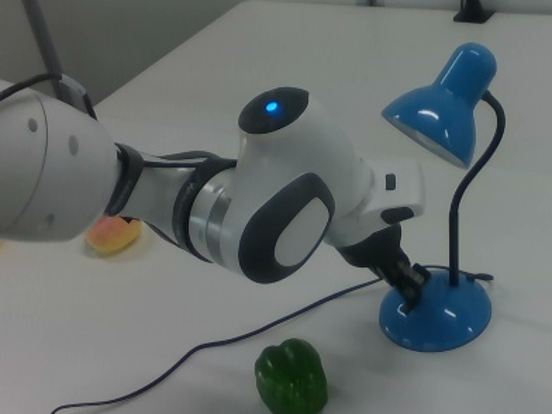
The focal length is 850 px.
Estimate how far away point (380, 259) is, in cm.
91.8
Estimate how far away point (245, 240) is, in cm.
75.6
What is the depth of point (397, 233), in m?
0.92
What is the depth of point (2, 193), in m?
0.56
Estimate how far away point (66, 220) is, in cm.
60.1
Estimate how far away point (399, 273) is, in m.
0.94
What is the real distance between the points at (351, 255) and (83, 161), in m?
0.37
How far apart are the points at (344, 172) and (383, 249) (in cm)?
12.9
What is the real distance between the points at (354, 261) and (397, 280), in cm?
8.2
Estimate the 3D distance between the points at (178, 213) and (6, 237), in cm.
22.7
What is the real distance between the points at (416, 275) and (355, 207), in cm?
13.6
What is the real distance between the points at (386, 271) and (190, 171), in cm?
25.6
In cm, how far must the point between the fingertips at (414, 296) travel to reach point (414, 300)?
2.0
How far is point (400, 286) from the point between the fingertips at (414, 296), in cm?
5.8
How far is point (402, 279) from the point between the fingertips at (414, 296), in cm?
6.4
